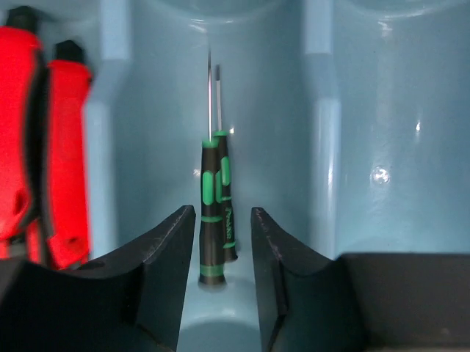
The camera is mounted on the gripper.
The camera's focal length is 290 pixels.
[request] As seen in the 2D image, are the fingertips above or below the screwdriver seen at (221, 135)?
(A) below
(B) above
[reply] A
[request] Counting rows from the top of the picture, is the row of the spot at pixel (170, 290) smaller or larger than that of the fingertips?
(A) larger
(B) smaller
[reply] A
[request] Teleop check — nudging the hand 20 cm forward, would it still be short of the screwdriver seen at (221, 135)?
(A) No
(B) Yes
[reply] A
